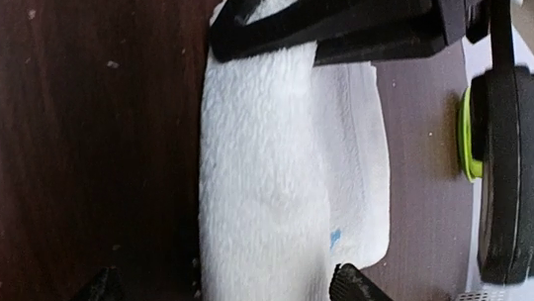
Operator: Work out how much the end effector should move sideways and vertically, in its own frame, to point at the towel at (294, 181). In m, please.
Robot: right 0.021 m, up 0.022 m
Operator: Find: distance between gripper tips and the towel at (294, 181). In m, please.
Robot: 0.039 m
